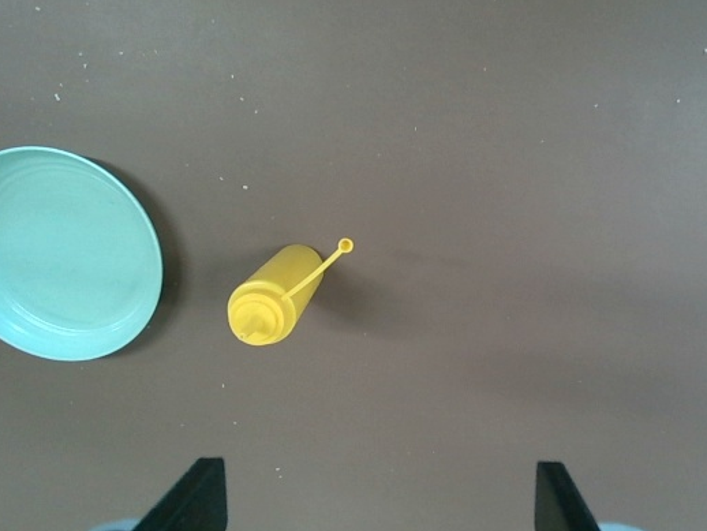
After a 10 centimeters push forward along its pointing axis, is the end effector still shy of the yellow squeeze bottle at 264,309? True or false?
True
In which lateral direction, left or right, does the yellow squeeze bottle at 264,309 sit relative to the gripper? Reply in plain English.
Compared with the jaws, the yellow squeeze bottle at 264,309 is off to the left.
vertical offset of the yellow squeeze bottle at 264,309 from the tool axis in the end effector's frame? Reply in plain English.
In the end effector frame, the vertical misalignment between the approach axis and the yellow squeeze bottle at 264,309 is 1.8 centimeters up.
